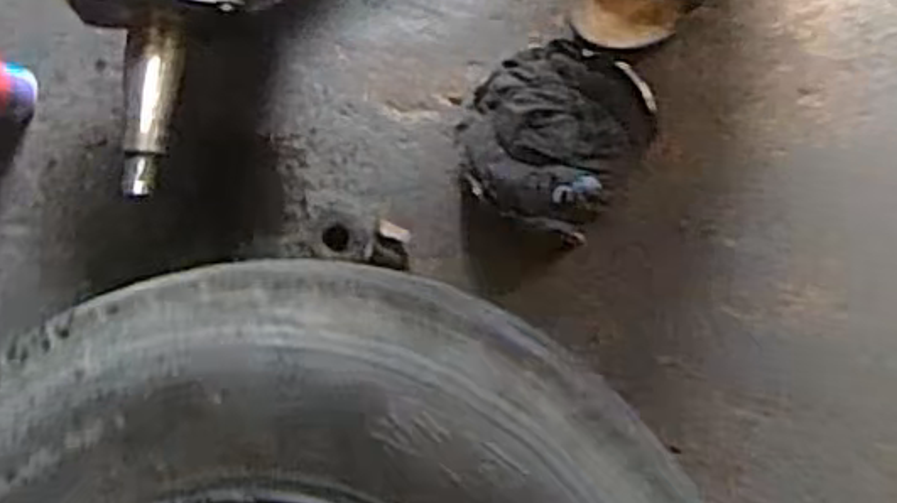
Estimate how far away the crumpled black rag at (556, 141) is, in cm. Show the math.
Edges: (620, 57), (500, 220)
Real span: about 17.9 cm
Span in the image = sqrt((620 - 500)^2 + (220 - 57)^2) = 202 px
Focal length: about 1010 px
Distance = focal length * real span / span in the image = 1010 * 17.9 / 202 = 89.5 cm
